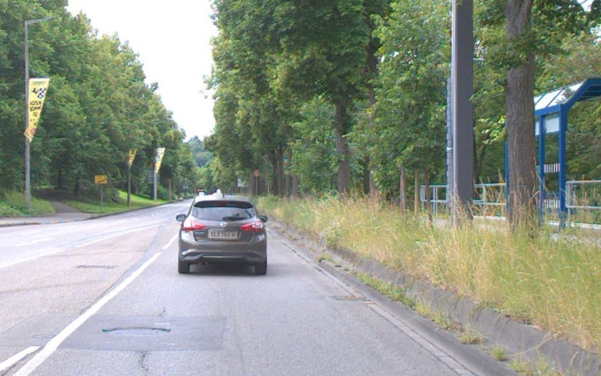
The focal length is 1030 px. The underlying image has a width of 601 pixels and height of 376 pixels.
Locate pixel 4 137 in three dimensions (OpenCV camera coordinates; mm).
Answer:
(-18763, -3051, 64498)

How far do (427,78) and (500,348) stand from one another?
654 inches

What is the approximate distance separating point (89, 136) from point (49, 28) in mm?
15418

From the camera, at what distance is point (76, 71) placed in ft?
251

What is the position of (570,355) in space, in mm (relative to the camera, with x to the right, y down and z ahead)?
(2164, 1285, 8385)

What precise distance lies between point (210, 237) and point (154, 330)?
7517 millimetres

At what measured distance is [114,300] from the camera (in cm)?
1481

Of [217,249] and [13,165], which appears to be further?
[13,165]

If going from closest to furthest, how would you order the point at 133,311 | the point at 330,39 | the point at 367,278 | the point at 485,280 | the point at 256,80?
1. the point at 485,280
2. the point at 133,311
3. the point at 367,278
4. the point at 330,39
5. the point at 256,80

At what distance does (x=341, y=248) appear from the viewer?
24326 mm

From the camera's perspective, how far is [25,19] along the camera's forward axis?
63314mm

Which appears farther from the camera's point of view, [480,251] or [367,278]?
[367,278]

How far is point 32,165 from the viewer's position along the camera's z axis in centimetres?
6062

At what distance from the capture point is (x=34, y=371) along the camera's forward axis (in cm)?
875

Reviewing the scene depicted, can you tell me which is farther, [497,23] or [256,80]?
[256,80]

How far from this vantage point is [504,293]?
35.3ft

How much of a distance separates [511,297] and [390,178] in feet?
53.6

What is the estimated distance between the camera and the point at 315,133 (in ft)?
158

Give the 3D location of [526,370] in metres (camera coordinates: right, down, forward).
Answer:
(1.76, 1.36, 8.15)

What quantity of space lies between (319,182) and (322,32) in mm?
18598

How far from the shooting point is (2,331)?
1126 centimetres

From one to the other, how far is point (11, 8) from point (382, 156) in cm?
4108

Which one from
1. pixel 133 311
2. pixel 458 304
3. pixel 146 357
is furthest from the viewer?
pixel 133 311
